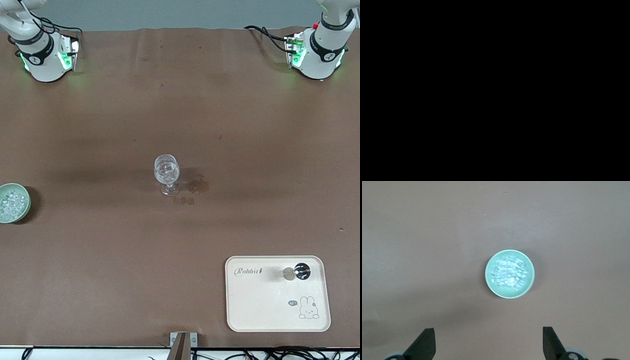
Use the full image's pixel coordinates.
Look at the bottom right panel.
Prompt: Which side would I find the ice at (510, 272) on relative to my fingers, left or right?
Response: right

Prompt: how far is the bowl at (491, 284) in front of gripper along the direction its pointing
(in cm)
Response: approximately 35.4 centimetres

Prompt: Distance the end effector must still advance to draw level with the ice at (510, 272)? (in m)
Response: approximately 0.369 metres

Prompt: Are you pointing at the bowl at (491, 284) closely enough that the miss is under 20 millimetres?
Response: no

